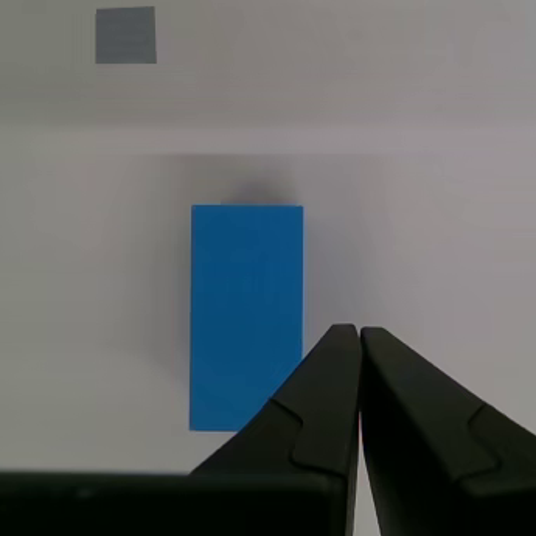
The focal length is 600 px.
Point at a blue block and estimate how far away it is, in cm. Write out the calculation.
Position in the image: (244, 246)
Edges: (192, 317), (302, 318)
Apparent span = sqrt((302 - 192)^2 + (318 - 317)^2) = 110 px
Actual span ≈ 3.9 cm
Distance from the camera = focal length * actual span / apparent span = 600 * 3.9 / 110 = 21.3 cm
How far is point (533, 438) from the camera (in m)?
0.064
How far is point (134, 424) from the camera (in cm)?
24.9
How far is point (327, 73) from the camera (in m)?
0.255
